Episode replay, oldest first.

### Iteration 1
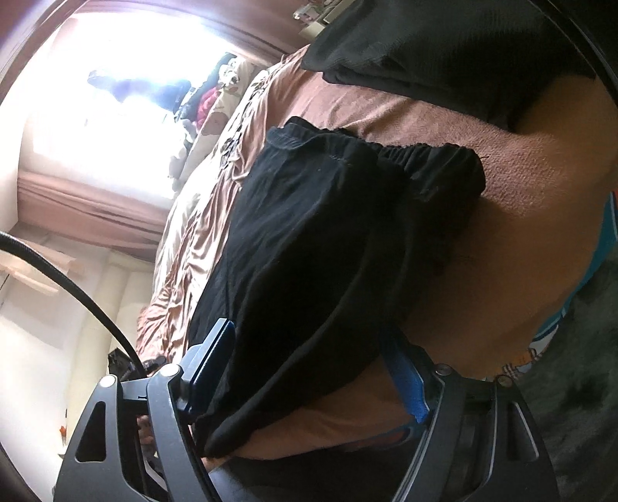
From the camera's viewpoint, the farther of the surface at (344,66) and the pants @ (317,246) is the surface at (344,66).

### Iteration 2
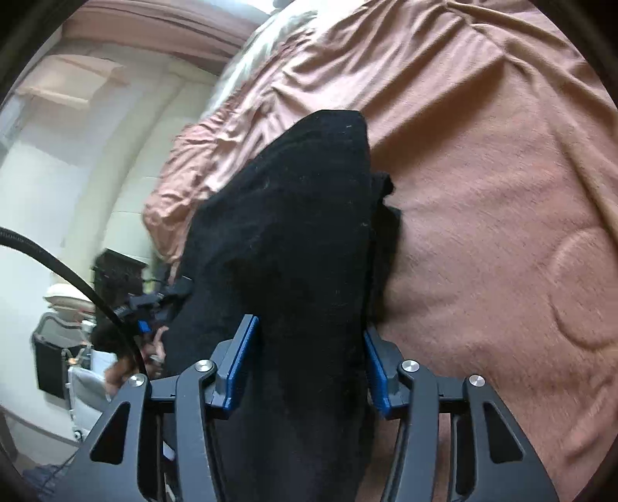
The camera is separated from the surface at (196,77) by 45.1 inches.
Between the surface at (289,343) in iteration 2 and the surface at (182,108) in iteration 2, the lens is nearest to the surface at (289,343) in iteration 2.
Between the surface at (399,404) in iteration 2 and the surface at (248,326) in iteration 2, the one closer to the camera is the surface at (399,404) in iteration 2.
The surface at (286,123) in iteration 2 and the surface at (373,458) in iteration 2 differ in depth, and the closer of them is the surface at (373,458) in iteration 2.
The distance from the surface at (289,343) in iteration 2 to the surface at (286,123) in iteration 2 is 12.9 inches.
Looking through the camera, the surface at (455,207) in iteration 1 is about 3.1 inches away.
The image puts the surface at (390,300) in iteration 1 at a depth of 3.3 inches.
